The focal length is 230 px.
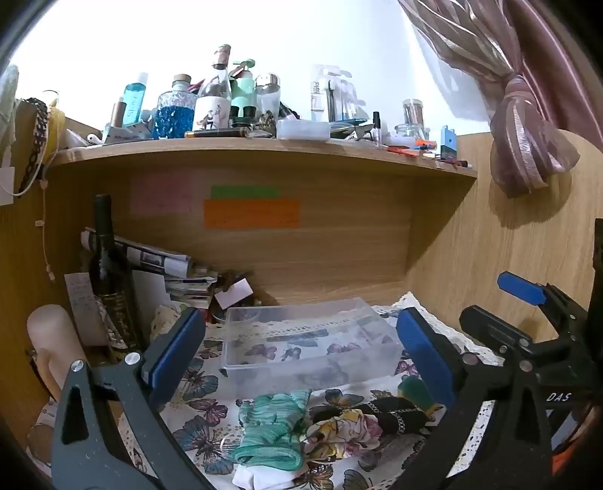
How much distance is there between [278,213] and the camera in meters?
0.503

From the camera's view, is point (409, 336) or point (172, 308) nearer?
point (409, 336)

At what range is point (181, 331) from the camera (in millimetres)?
81

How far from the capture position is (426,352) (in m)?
0.075

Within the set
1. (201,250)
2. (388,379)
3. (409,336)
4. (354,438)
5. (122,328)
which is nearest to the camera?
(409,336)

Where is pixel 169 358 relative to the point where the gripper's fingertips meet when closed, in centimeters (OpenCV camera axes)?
(-4.8, 0.8, -6.4)

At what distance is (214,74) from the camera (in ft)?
0.841

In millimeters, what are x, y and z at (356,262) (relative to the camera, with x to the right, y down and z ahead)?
(143, 50, 583)

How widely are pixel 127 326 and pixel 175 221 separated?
0.258 m

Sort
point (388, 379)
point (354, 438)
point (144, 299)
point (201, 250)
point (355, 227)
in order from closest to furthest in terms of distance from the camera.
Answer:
point (354, 438) → point (388, 379) → point (144, 299) → point (201, 250) → point (355, 227)

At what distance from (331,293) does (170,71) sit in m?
0.697

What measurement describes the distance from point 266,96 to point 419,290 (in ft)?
1.930

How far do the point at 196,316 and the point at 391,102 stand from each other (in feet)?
2.237

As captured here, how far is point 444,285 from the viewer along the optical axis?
1.561 ft

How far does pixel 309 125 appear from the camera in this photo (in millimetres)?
245

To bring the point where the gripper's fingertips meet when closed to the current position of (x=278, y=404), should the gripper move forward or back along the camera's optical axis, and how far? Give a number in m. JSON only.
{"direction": "forward", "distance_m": 0.063}

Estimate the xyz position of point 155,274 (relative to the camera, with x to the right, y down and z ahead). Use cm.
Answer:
(-24.2, 5.3, 32.8)

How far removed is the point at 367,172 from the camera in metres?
0.514

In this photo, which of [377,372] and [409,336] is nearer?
[409,336]

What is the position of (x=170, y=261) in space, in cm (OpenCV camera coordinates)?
(-21.3, 3.1, 33.4)

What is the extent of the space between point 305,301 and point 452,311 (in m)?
0.369

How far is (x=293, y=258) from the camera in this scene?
535mm

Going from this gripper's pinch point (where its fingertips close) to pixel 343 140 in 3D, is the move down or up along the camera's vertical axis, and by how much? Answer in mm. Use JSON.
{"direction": "up", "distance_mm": 175}

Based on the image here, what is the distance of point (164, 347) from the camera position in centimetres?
7.0

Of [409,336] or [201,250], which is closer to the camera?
[409,336]

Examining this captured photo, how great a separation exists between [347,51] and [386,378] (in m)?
0.762

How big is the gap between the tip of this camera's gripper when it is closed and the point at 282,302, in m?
0.436
